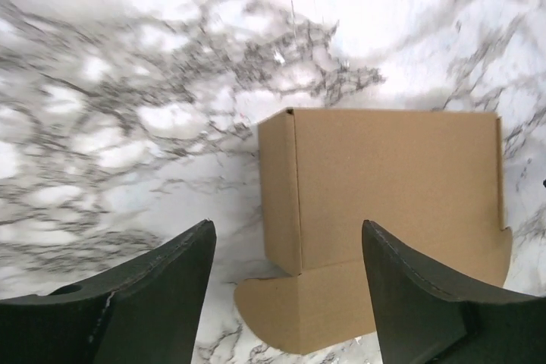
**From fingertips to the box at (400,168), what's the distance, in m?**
0.096 m, roughly.

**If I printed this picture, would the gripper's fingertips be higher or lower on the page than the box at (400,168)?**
In the picture, the gripper's fingertips appear lower than the box at (400,168).

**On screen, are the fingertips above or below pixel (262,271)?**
In the photo, the fingertips are above pixel (262,271).

